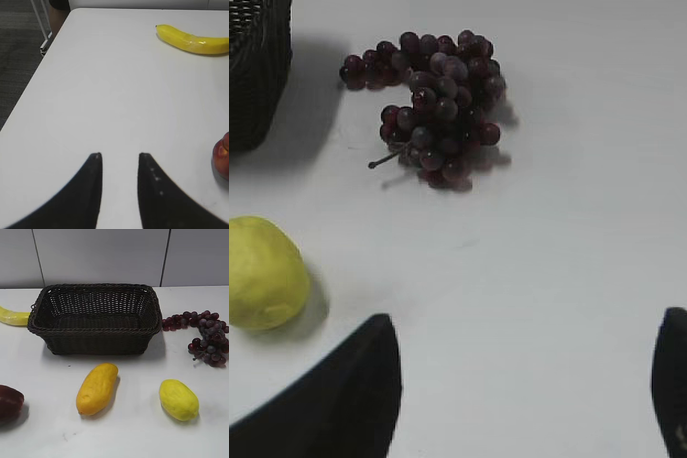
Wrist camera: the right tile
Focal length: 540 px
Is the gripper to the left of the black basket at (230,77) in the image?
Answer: No
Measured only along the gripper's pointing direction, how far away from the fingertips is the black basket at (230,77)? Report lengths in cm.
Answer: About 30 cm
